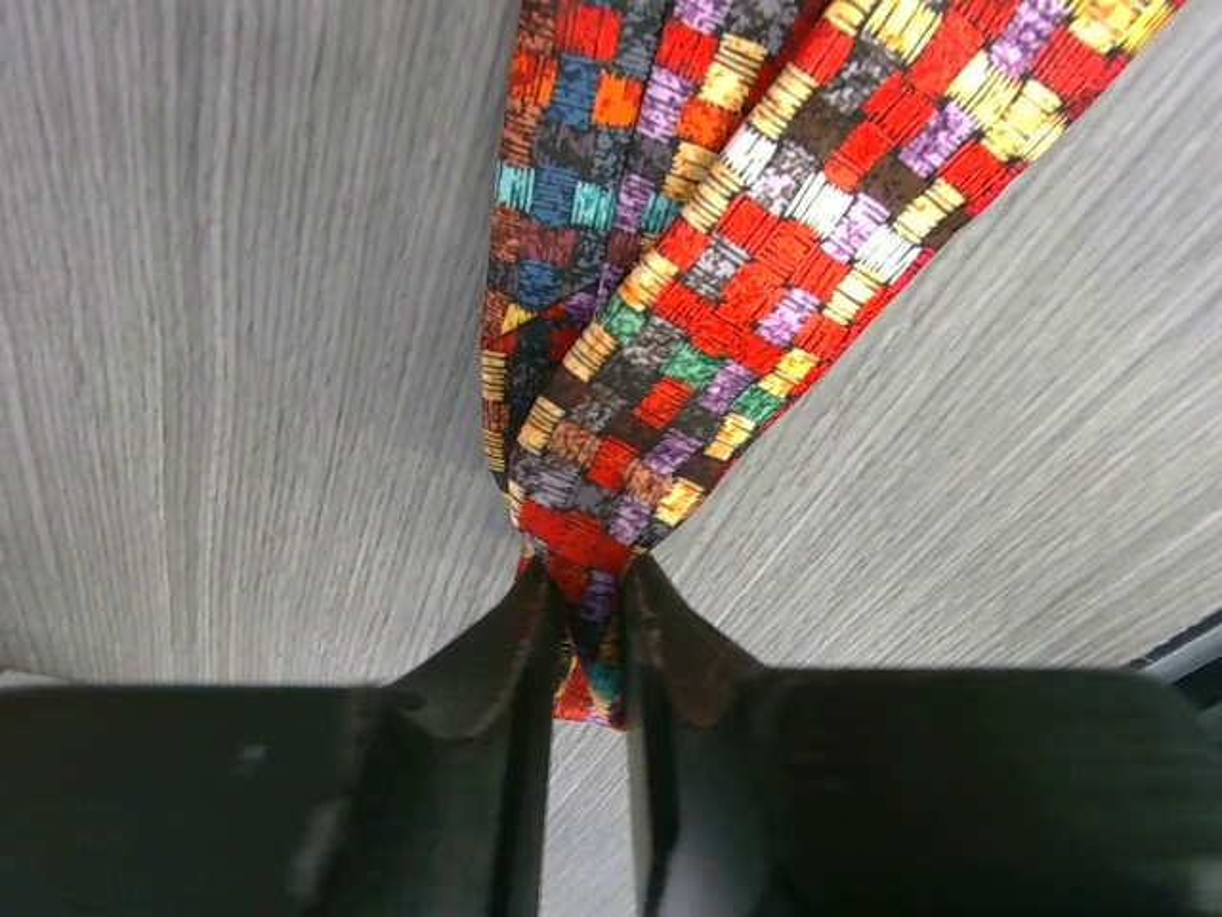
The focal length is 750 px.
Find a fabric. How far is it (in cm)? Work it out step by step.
Position in the image: (732, 176)
Edge pixels: (512, 78), (850, 343)
Size in the image = sqrt((850 - 512)**2 + (343 - 78)**2) = 429 px
Actual size ~ 5.9 cm
Distance from the camera = focal length * actual size / size in the image = 750 * 5.9 / 429 = 10.3 cm
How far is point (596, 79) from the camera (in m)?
0.097
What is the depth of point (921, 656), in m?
0.191
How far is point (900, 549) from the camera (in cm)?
16.3
